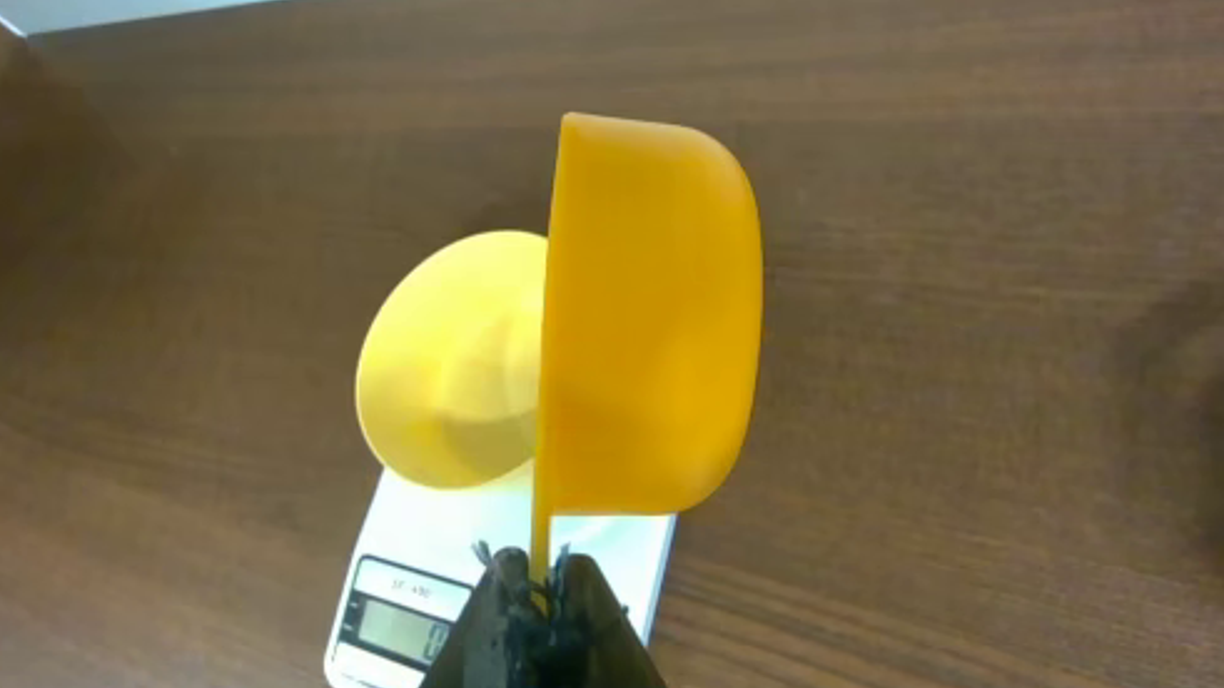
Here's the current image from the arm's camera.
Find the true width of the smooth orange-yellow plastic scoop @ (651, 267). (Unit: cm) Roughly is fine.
around 3 cm
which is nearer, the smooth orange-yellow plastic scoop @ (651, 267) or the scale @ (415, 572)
the smooth orange-yellow plastic scoop
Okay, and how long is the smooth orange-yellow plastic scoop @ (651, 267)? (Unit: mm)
around 52 mm
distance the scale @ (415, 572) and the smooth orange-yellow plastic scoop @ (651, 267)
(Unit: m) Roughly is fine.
around 0.32 m
